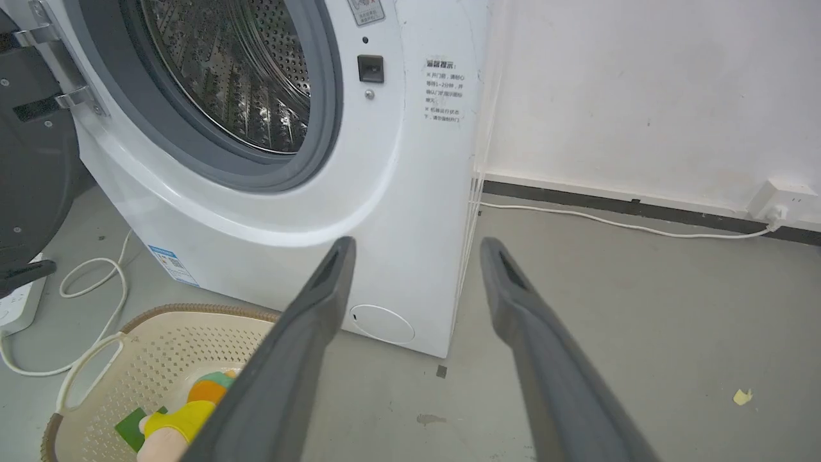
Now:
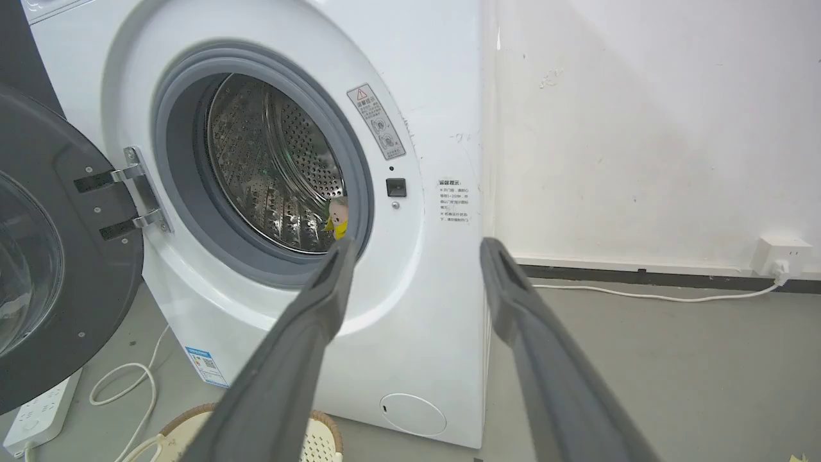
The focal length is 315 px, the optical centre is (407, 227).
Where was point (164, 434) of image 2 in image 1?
[125, 331]
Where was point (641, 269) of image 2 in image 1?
[635, 200]
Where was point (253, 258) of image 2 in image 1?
[207, 153]
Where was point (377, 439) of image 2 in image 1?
[348, 343]
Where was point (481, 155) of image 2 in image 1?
[487, 26]
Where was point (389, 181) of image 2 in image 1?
[361, 59]
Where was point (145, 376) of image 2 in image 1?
[115, 271]
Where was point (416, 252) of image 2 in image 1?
[393, 158]
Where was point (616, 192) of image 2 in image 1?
[630, 111]
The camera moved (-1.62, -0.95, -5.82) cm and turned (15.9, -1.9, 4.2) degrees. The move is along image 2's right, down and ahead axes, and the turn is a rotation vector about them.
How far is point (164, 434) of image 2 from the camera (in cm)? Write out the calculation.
Match in image 1: (125, 331)
Lens distortion: too large to triangulate
Depth by eye ≈ 46.0 cm
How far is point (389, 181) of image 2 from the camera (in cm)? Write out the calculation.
Match in image 1: (361, 59)
Lens distortion: small
Without the rotation = (361, 59) rotated by (-15.9, 1.9, -4.2) degrees = (368, 162)
Parallax in x = 368 - 389 = -21 px
Pixels from centre = 368 - 407 = -39 px
Depth = (focal length × move right - pixels from centre × move ahead) / parallax = (315 × (-1.62) - (-39) × (-5.82)) / (-21) = (-510.3 - 226.98) / (-21) = -737.28 / (-21) = 35.1 cm
